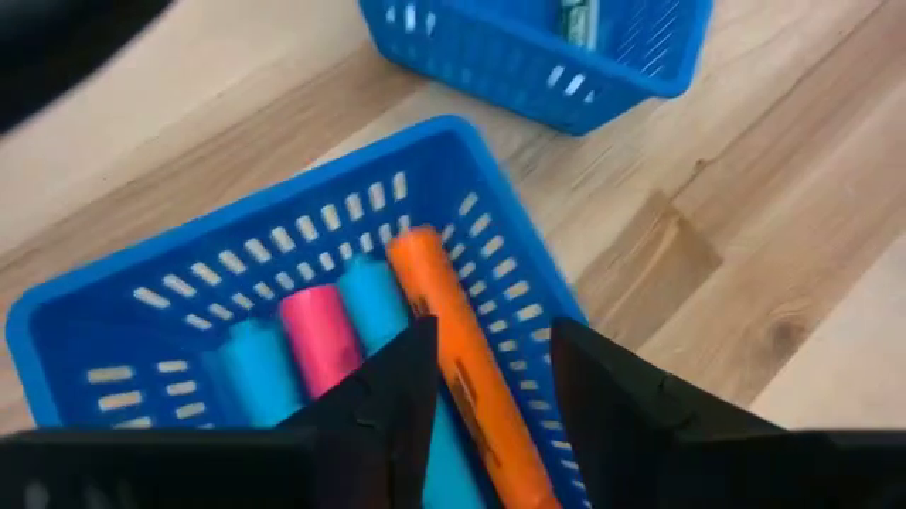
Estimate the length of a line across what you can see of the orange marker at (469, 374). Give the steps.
Physical span ≈ 1.6 cm
Edges: (446, 385), (496, 362)
Apparent span = √((496 - 446)² + (385 - 362)²) = 55 px
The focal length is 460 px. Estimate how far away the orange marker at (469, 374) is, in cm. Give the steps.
Depth = focal length × physical span / apparent span = 460 × 1.6 / 55 = 13.4 cm
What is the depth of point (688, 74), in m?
0.13
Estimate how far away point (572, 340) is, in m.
0.09
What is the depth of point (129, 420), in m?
0.11
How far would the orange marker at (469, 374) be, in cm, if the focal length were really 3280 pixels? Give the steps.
Depth = focal length × physical span / apparent span = 3280 × 1.6 / 55 = 95.4 cm
